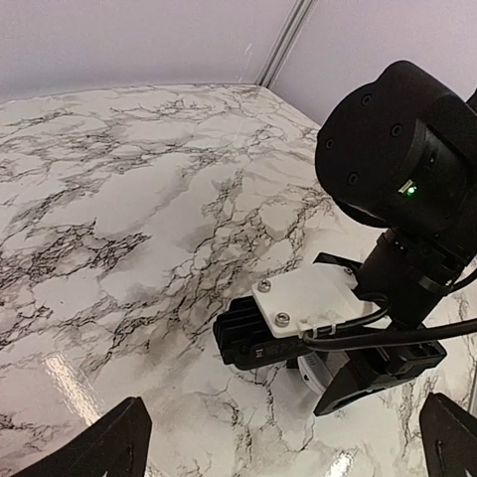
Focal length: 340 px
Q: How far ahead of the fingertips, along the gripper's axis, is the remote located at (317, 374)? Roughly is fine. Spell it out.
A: eleven centimetres
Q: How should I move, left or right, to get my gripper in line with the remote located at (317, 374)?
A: right
